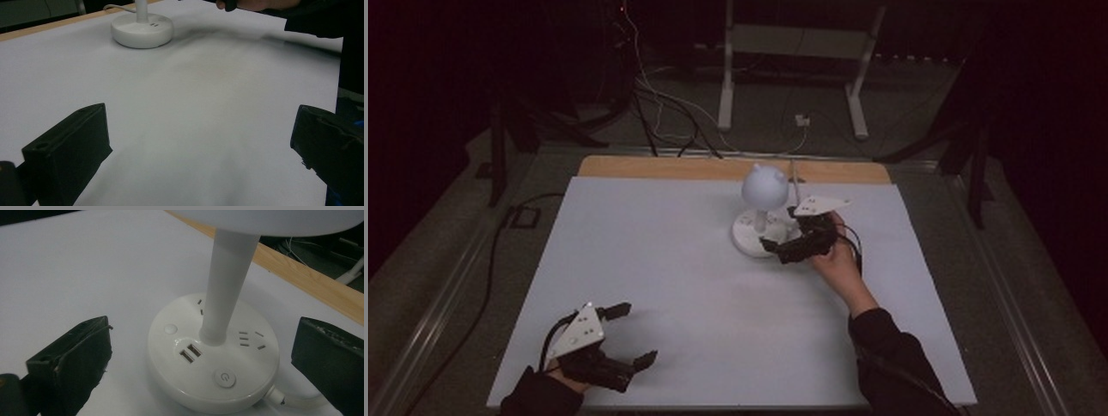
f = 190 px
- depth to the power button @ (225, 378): 139 mm
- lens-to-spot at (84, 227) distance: 366 mm
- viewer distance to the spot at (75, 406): 63 mm
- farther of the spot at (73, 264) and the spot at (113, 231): the spot at (113, 231)
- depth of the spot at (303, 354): 80 mm
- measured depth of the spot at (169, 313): 182 mm
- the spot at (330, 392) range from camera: 69 mm
